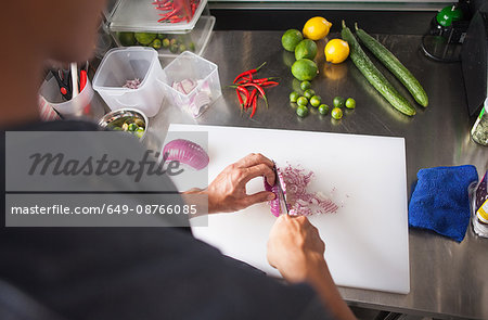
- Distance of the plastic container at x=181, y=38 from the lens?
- 123.1 cm
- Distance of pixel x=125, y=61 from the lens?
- 118.6 cm
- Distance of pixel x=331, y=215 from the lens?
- 100.7 cm
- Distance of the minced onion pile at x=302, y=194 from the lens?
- 103.0 cm
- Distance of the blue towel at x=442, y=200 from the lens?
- 97.7 cm
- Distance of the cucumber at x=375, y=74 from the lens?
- 113.1 cm
